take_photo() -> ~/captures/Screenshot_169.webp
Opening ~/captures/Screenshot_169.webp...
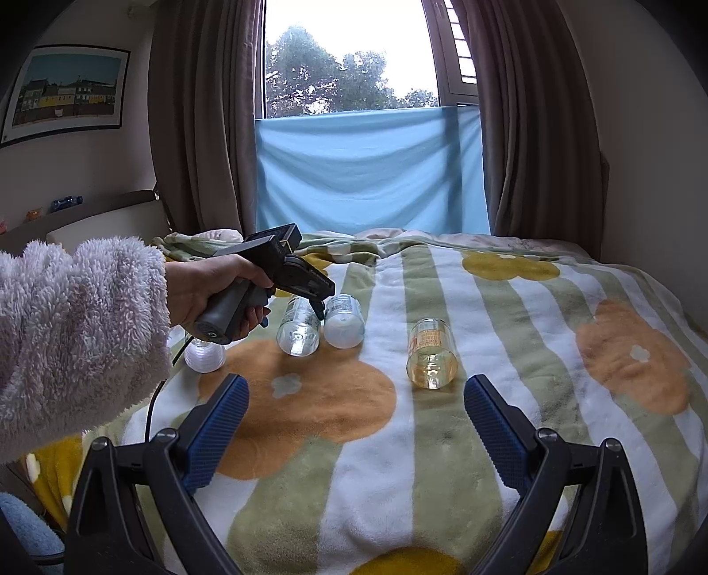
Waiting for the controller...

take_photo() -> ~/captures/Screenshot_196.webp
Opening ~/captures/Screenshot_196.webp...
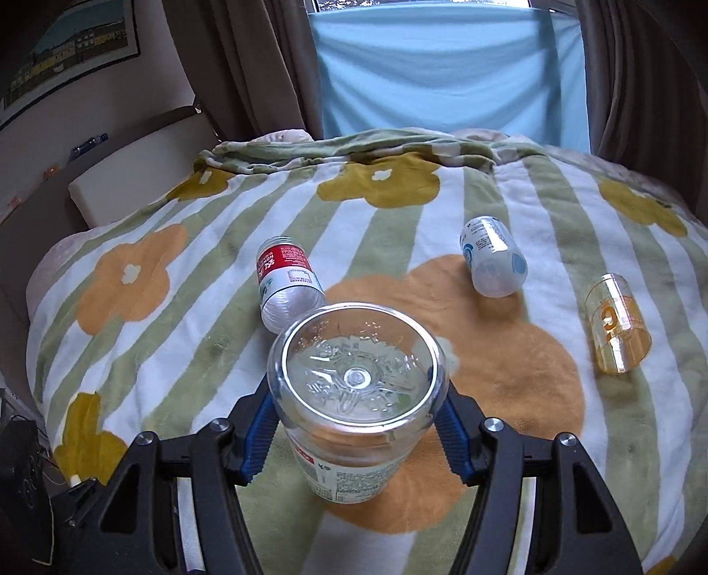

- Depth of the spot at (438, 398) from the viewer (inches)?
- From the look of it, the spot at (438, 398) is 3.2 inches from the camera.
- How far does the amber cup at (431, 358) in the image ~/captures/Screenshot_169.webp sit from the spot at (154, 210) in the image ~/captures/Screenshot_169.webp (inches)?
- As the crow flies, the spot at (154, 210) in the image ~/captures/Screenshot_169.webp to the amber cup at (431, 358) in the image ~/captures/Screenshot_169.webp is 53.0 inches.
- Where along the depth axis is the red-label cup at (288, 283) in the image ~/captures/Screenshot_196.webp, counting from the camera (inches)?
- The camera sees the red-label cup at (288, 283) in the image ~/captures/Screenshot_196.webp at a depth of 9.5 inches.
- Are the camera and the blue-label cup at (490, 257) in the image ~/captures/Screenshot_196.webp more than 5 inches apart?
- Yes
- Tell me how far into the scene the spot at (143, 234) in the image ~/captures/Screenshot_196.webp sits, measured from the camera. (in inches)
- The camera is separated from the spot at (143, 234) in the image ~/captures/Screenshot_196.webp by 19.5 inches.
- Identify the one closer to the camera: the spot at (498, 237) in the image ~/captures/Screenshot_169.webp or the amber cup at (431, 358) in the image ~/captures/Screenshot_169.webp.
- Of the spot at (498, 237) in the image ~/captures/Screenshot_169.webp and the amber cup at (431, 358) in the image ~/captures/Screenshot_169.webp, the lower depth value goes to the amber cup at (431, 358) in the image ~/captures/Screenshot_169.webp.
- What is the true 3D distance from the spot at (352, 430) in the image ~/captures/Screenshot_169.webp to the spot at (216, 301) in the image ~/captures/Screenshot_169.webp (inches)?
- The spot at (352, 430) in the image ~/captures/Screenshot_169.webp and the spot at (216, 301) in the image ~/captures/Screenshot_169.webp sit about 7.2 inches from each other.
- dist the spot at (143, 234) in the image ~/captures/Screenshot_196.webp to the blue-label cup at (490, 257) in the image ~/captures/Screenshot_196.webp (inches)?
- In the real scene, the spot at (143, 234) in the image ~/captures/Screenshot_196.webp and the blue-label cup at (490, 257) in the image ~/captures/Screenshot_196.webp are separated by 27.5 inches, point to point.
